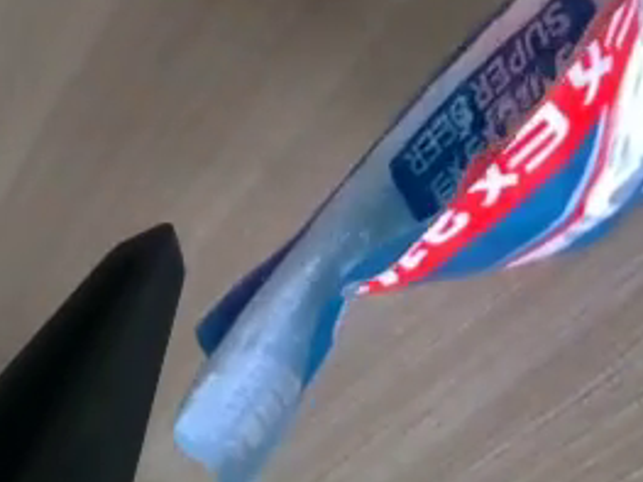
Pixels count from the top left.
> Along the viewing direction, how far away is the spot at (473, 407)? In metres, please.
0.32 m.
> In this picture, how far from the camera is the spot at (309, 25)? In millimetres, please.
340 mm.
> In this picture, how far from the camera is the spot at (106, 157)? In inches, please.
16 in.
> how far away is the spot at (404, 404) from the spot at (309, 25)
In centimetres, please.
16 cm.
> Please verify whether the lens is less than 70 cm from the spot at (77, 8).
Yep.
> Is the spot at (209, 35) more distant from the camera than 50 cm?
Nope.
